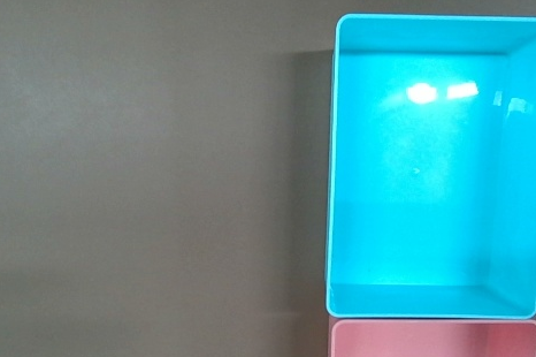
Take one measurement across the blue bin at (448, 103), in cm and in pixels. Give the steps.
Physical span ≈ 32.1 cm
Edge pixels: (442, 317), (453, 16)
Span in the image = √((453 - 442)² + (317 - 16)²) = 301 px
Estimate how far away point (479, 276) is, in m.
0.594
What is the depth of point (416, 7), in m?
0.539
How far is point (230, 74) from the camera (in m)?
0.552
